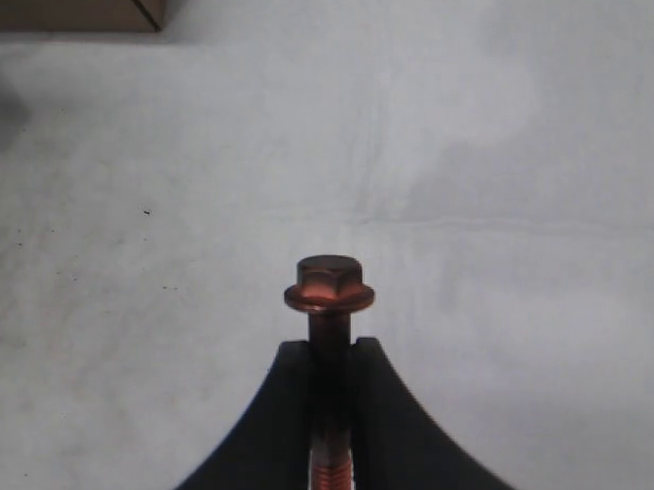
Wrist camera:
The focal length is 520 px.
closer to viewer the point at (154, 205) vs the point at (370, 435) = the point at (370, 435)
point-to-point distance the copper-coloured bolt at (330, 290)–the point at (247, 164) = 175 mm
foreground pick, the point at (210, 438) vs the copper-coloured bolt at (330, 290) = the copper-coloured bolt at (330, 290)
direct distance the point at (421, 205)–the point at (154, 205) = 134 mm
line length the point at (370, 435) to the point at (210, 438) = 198 mm
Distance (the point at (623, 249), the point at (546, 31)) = 114 mm
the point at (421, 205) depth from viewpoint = 257 mm
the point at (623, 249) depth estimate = 251 mm
